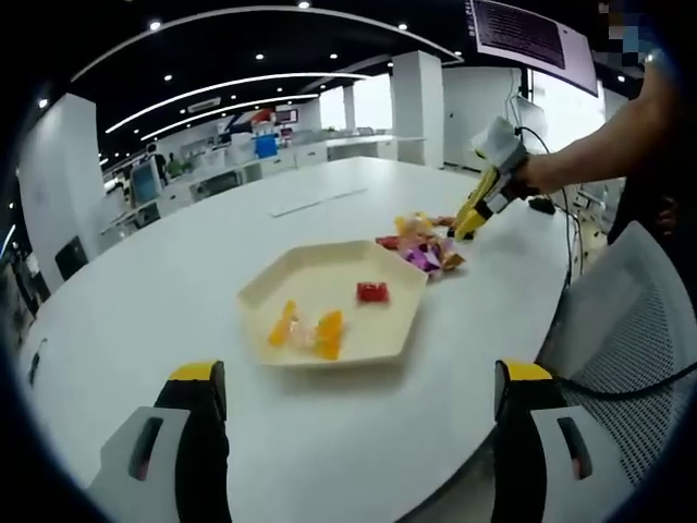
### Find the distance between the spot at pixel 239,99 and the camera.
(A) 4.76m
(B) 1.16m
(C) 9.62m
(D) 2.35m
(A) 4.76m

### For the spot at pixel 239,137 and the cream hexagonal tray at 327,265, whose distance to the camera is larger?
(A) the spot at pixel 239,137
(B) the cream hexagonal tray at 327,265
(A) the spot at pixel 239,137

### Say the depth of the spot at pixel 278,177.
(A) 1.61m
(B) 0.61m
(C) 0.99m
(C) 0.99m

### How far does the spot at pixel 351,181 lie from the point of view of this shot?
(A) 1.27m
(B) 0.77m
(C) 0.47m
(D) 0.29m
(B) 0.77m

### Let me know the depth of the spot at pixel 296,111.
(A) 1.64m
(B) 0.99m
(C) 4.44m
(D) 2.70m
(C) 4.44m

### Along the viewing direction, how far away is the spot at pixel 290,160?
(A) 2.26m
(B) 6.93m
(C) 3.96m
(A) 2.26m

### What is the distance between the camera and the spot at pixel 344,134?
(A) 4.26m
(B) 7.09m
(A) 4.26m

